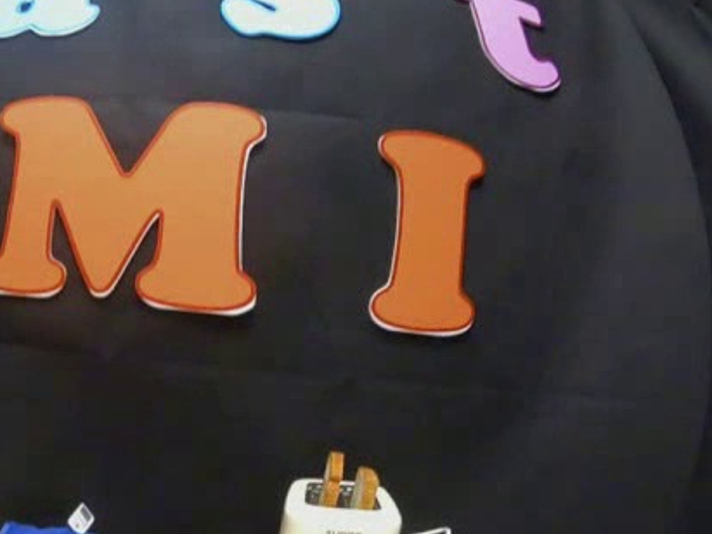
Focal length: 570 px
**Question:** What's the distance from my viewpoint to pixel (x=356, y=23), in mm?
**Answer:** 809

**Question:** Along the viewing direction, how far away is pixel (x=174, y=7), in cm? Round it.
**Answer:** 76

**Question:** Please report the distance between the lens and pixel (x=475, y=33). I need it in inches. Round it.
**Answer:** 34

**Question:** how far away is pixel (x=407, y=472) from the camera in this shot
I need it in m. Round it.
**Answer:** 0.67

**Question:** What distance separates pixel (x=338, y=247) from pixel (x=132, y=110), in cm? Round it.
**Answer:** 34

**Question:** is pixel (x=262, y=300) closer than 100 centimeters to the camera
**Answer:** Yes

